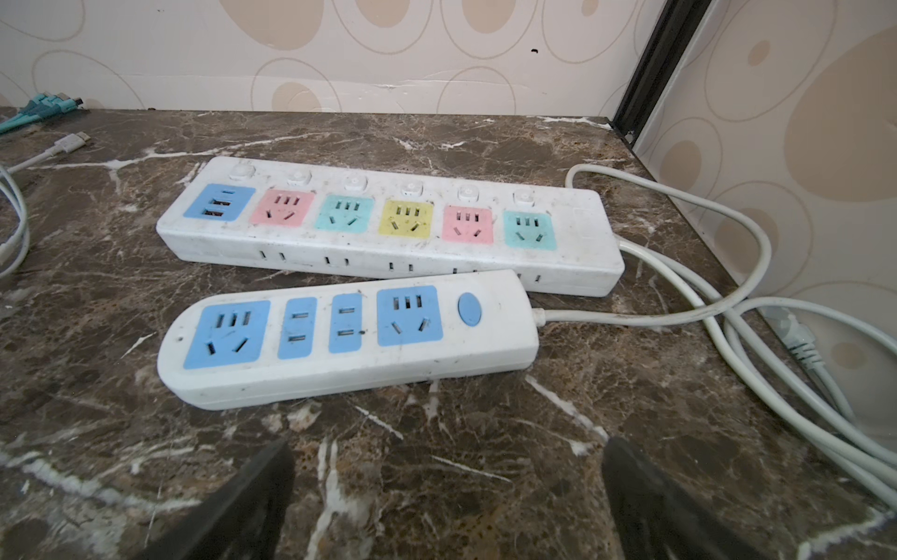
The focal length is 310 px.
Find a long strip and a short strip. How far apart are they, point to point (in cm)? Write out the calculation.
Long strip: at (388, 227), depth ≈ 21.4 cm
Short strip: at (350, 335), depth ≈ 16.4 cm
Difference in the image plane ≈ 6.1 cm
Depth difference = 21.4 - 16.4 = 5.0 cm
Total distance = √(difference in the image plane² + depth difference²) = √(6.1² + 5.0²) = 7.9 cm
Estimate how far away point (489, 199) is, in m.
0.238
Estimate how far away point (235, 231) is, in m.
0.201
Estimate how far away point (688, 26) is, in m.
0.335
